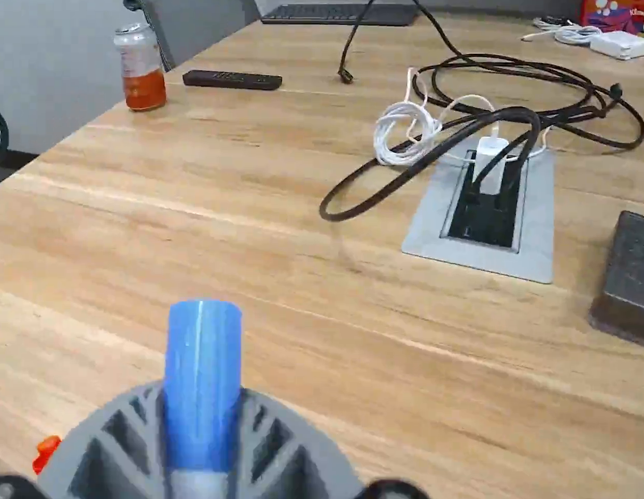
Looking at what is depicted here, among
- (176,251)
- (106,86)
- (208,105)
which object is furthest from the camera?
(106,86)

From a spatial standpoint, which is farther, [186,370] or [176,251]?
[176,251]

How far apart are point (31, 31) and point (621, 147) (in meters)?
1.815

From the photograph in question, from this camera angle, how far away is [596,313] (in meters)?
0.372

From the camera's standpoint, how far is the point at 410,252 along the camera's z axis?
0.446m

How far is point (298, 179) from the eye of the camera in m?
0.550

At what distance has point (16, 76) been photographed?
173.6 cm

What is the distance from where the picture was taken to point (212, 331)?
0.327 ft

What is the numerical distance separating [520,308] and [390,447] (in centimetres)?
15.9

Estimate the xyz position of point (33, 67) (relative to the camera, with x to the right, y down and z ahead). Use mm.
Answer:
(-1051, -701, 1686)

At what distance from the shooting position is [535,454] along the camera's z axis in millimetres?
296

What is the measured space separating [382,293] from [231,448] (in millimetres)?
317

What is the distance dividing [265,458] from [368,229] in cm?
39.3

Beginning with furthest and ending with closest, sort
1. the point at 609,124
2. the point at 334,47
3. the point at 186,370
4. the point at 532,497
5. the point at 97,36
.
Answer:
1. the point at 97,36
2. the point at 334,47
3. the point at 609,124
4. the point at 532,497
5. the point at 186,370

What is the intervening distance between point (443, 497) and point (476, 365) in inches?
3.95

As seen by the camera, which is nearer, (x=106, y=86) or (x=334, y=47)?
(x=334, y=47)

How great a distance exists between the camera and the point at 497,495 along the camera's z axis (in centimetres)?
27.6

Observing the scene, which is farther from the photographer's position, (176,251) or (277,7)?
(277,7)

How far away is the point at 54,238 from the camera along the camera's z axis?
1.513ft

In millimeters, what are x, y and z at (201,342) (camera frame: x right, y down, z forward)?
(-23, 19, 98)

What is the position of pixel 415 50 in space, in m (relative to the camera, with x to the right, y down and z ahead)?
(0.171, -0.350, 0.920)

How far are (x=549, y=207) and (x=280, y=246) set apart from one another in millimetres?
254

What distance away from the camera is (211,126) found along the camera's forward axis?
0.676m
